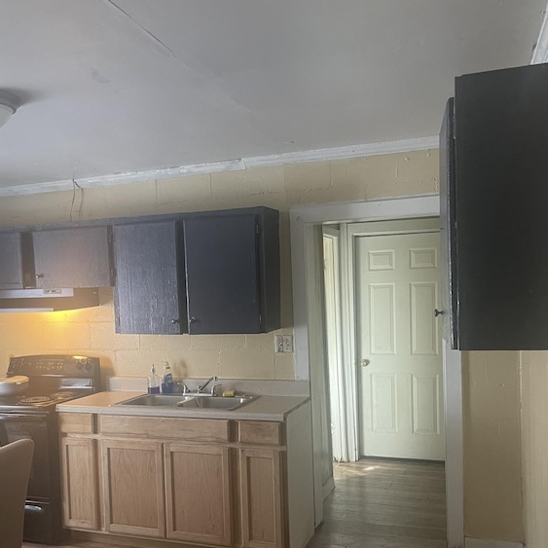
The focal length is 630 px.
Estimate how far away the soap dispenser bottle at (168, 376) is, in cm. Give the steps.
Edges: (167, 361), (165, 394)
Real size ≈ 22.0 cm
Size in the image = √((167 − 165)² + (394 − 361)²) = 33 px
Distance = focal length × real size / size in the image = 630 × 22.0 / 33 = 420.0 cm
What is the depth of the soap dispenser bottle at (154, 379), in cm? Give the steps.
Edges: (153, 364), (152, 394)
Real size ≈ 20.0 cm
Size in the image = √((153 − 152)² + (394 − 364)²) = 30 px
Distance = focal length × real size / size in the image = 630 × 20.0 / 30 = 420.0 cm
